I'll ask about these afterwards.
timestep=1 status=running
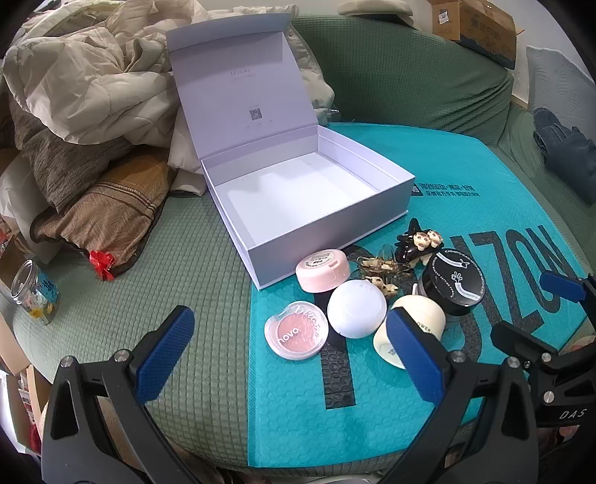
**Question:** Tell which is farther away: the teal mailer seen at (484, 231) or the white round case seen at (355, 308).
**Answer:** the teal mailer

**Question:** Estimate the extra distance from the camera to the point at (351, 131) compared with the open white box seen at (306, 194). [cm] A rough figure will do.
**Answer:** 17 centimeters

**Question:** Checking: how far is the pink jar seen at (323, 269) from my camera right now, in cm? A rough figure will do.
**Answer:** 19 centimeters

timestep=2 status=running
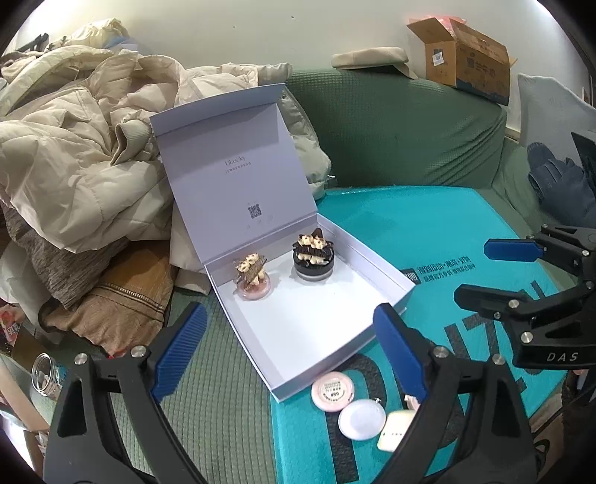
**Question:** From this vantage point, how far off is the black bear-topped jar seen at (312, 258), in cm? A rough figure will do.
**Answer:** 34 centimeters

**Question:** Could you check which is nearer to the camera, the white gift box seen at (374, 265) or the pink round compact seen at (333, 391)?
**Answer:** the pink round compact

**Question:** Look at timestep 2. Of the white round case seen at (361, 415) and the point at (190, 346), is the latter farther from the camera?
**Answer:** nope

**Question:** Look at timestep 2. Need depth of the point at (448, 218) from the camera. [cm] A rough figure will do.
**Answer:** 46 centimeters

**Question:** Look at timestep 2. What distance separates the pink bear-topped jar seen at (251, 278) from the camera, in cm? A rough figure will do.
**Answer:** 35 centimeters

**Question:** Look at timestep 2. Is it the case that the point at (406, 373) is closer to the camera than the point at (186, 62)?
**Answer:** yep

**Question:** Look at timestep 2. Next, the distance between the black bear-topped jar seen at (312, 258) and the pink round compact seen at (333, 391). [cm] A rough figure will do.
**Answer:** 19 centimeters

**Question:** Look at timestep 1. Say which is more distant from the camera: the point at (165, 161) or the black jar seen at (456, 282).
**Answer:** the point at (165, 161)

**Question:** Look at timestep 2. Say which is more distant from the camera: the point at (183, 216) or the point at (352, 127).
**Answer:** the point at (352, 127)

